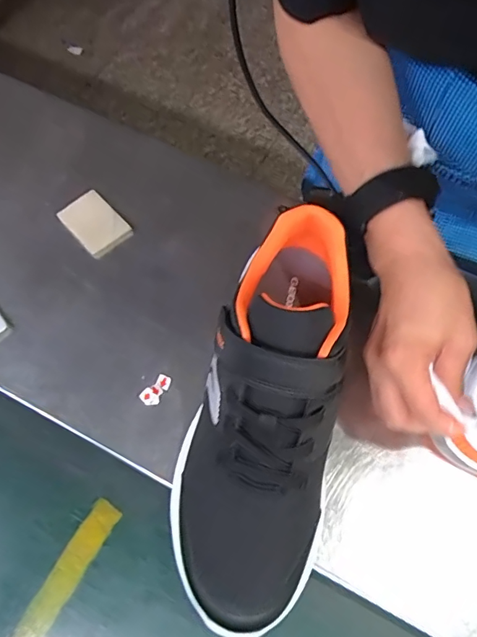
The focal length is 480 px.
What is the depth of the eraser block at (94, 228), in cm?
42.3
